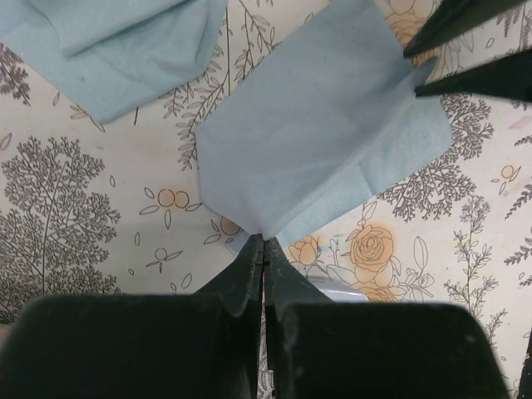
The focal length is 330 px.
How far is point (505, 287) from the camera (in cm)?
20.1
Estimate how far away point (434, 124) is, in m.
0.175
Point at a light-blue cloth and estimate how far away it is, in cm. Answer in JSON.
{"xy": [326, 126], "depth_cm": 16.6}
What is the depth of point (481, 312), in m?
0.203
